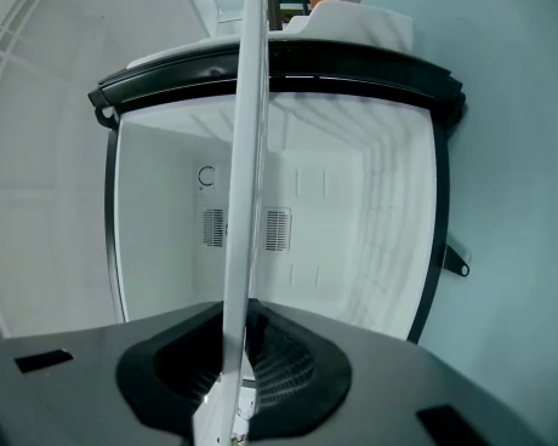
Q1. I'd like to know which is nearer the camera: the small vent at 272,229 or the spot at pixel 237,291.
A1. The spot at pixel 237,291

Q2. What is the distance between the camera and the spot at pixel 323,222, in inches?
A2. About 15.3 in

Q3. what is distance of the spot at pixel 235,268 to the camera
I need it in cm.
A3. About 8.2 cm

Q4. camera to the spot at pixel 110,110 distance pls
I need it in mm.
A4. About 156 mm

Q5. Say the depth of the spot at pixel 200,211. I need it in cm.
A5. About 37.7 cm

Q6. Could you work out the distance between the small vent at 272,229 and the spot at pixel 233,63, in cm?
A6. About 30.4 cm

